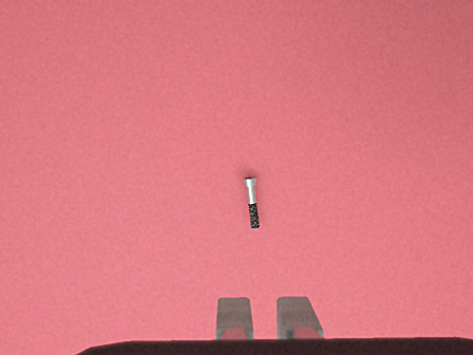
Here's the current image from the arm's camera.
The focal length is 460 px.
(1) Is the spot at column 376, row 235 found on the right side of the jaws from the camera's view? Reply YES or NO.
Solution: YES
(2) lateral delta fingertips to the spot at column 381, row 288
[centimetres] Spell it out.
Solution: thirteen centimetres right
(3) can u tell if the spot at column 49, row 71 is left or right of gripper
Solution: left
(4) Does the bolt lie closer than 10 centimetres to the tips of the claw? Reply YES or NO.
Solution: NO
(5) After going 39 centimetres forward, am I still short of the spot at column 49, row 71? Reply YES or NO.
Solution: NO
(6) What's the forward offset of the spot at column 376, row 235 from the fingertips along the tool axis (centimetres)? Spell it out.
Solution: twenty-six centimetres
